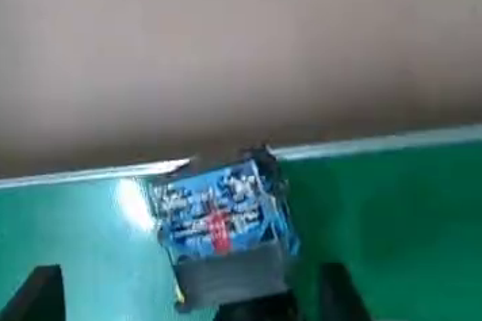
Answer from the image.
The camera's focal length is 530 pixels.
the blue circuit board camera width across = 38 millimetres
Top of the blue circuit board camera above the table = 99 millimetres
